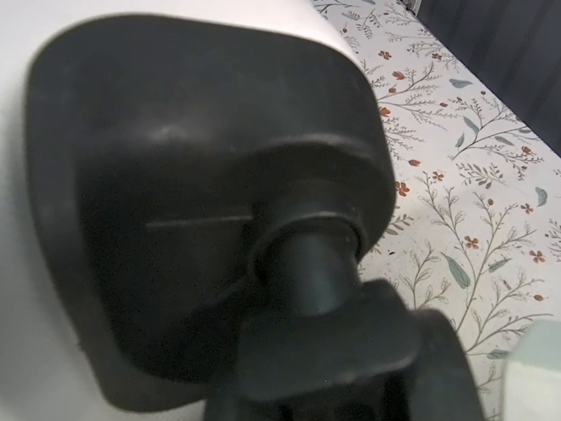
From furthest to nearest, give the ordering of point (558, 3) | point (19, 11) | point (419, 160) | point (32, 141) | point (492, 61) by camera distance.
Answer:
1. point (492, 61)
2. point (558, 3)
3. point (419, 160)
4. point (19, 11)
5. point (32, 141)

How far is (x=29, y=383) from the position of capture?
0.288ft

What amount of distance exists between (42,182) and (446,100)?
46.7 centimetres

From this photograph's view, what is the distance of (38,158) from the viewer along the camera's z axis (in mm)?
77

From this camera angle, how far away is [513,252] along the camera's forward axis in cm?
33.2

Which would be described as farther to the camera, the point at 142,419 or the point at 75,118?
the point at 142,419

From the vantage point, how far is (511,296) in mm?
305

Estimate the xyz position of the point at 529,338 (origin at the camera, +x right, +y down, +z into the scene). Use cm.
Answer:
(4.8, 2.3, 7.1)

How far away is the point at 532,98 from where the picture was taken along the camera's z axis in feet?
1.66

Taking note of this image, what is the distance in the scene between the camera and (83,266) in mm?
80

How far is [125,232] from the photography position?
82 mm

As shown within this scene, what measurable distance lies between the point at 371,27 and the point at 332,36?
19.25 inches

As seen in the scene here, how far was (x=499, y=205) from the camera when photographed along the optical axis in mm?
367

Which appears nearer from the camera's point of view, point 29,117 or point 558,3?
point 29,117

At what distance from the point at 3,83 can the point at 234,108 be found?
4.0 cm

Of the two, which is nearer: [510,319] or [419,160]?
[510,319]

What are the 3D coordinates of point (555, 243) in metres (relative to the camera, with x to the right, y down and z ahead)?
(0.256, 0.028, 0.341)

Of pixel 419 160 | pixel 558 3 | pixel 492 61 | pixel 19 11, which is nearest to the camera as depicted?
pixel 19 11

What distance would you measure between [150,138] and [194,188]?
0.01 meters

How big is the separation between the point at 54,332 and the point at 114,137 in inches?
1.48

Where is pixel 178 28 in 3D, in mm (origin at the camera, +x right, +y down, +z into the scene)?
(-19, -34, 90)

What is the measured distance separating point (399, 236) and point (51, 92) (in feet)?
0.97

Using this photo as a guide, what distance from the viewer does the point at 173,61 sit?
3.38 inches
